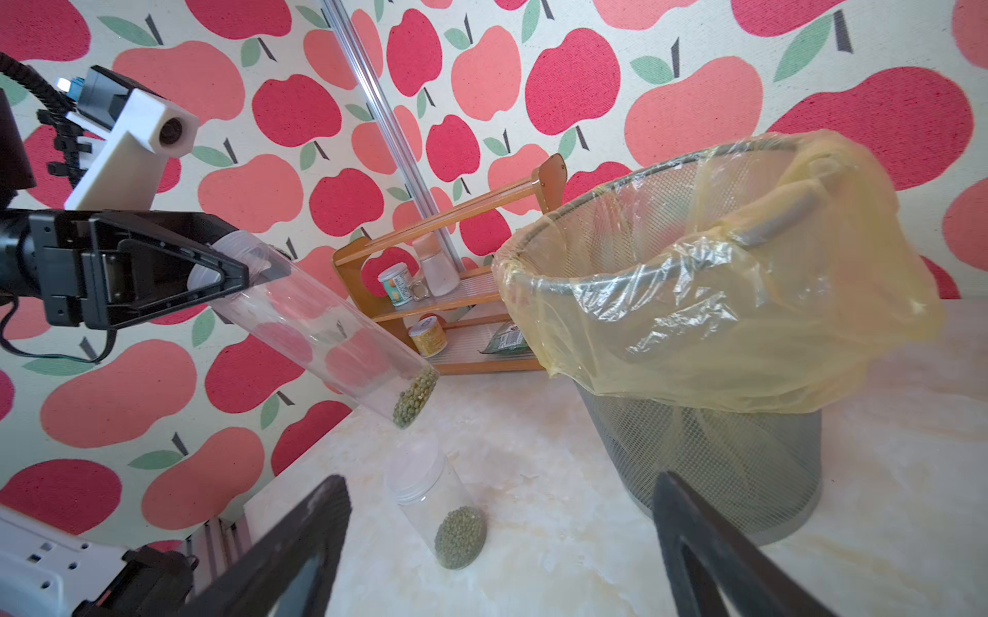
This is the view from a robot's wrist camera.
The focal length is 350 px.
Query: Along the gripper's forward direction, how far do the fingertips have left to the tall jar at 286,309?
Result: 5.5 inches
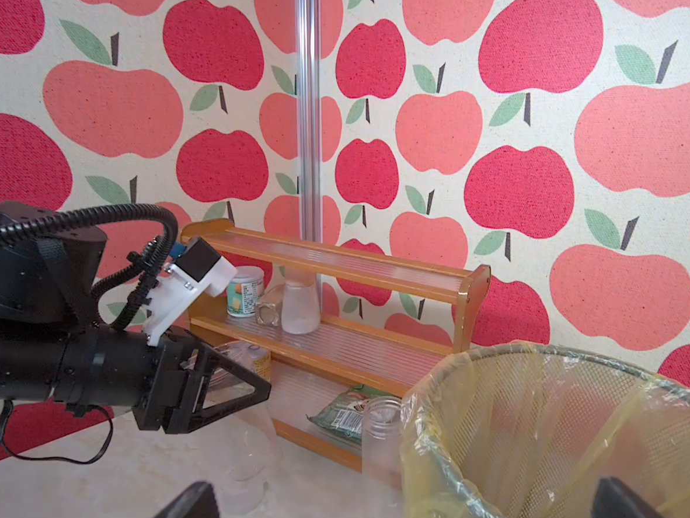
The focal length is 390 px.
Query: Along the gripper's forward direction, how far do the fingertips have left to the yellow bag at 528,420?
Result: 9.4 inches
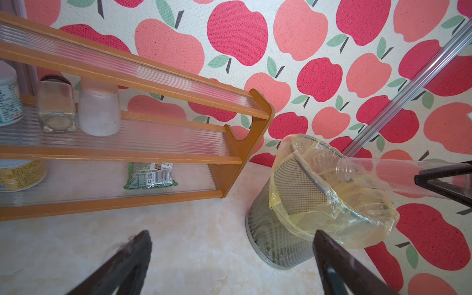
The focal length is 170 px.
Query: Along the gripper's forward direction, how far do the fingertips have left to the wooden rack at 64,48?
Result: 7.1 inches
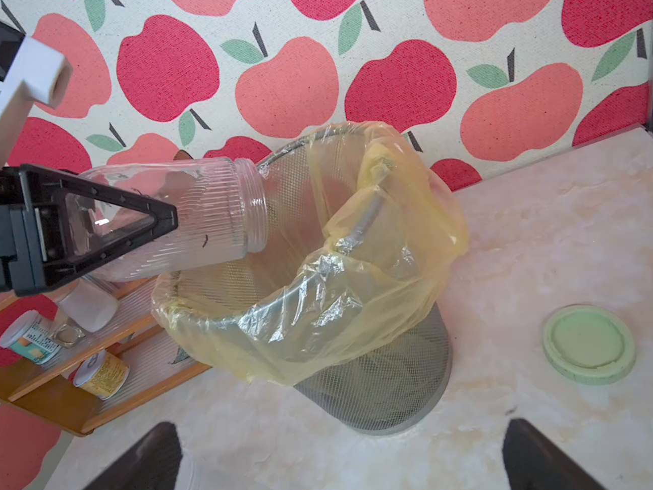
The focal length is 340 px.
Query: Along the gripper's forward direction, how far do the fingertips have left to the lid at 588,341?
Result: 8.7 inches
